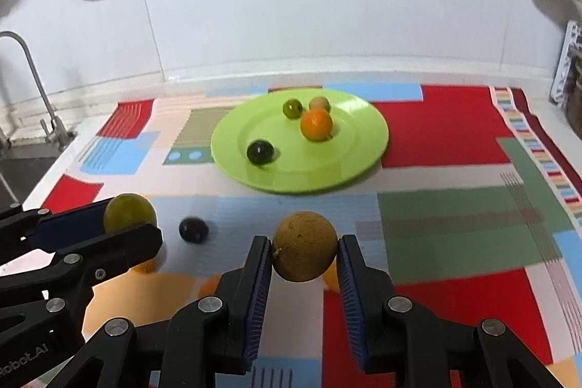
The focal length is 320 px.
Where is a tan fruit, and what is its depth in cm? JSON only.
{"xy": [305, 246], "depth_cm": 10.9}
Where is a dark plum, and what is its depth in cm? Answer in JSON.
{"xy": [193, 229], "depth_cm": 27.2}
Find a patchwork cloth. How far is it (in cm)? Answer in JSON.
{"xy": [453, 124], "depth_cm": 40.9}
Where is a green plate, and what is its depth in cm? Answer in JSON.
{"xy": [351, 165], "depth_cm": 33.8}
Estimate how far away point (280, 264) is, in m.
0.112
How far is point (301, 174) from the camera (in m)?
0.342
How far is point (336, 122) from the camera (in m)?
0.419
